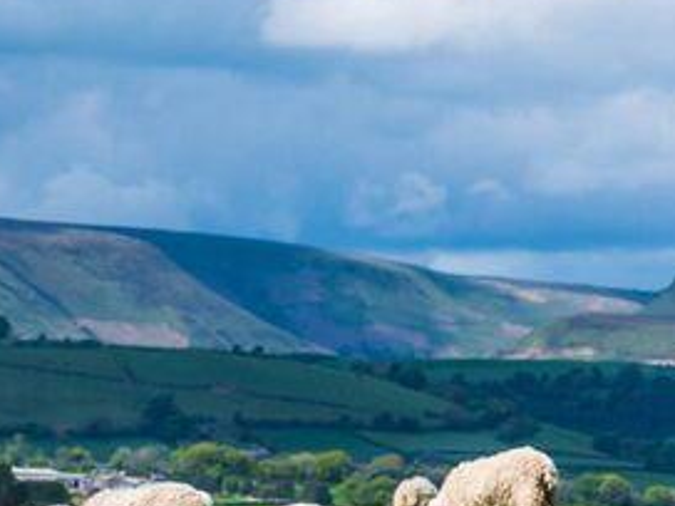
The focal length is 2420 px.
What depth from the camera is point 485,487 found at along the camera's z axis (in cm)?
4962

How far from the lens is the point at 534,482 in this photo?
161ft

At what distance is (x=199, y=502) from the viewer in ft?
132

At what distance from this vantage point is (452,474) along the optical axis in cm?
5051
